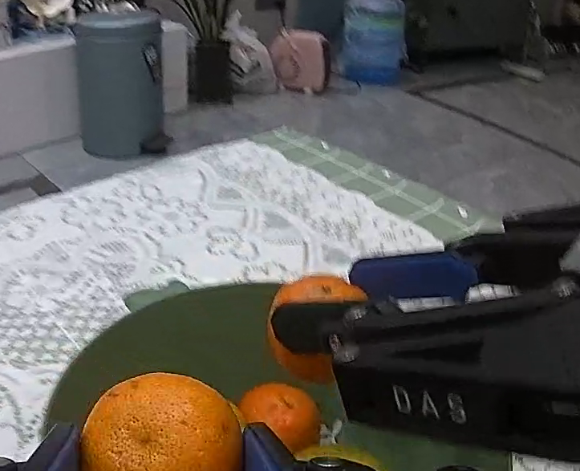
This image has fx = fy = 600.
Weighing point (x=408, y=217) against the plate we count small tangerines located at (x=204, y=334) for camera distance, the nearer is the plate we count small tangerines located at (x=204, y=334).
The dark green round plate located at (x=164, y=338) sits 29.3 cm from the camera.
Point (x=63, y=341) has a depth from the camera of 37.8 cm.
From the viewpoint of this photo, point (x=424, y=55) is 279.4 cm away.
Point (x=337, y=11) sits 266.9 cm from the camera.
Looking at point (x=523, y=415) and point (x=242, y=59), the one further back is point (x=242, y=59).
